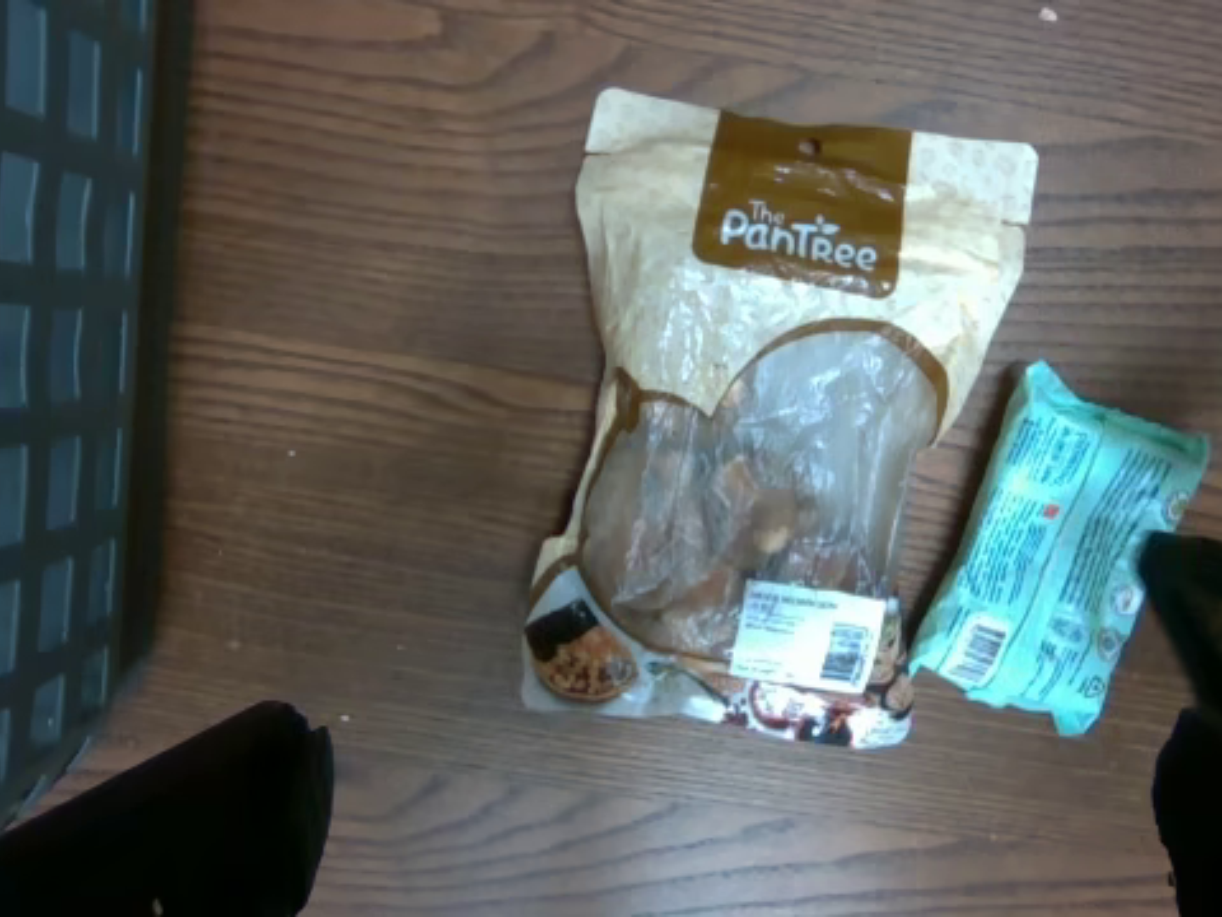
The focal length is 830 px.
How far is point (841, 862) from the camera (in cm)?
34.0
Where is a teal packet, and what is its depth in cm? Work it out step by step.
Position in the image: (1057, 561)
Endpoints: (992, 703), (1117, 410)
Size in pixels = √((1117 - 992)² + (703 - 410)²) = 319 px
Actual size ≈ 11.6 cm
Distance = focal length · actual size / size in pixels = 830 · 11.6 / 319 = 30.2 cm
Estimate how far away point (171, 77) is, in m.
0.28
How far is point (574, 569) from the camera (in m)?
0.30
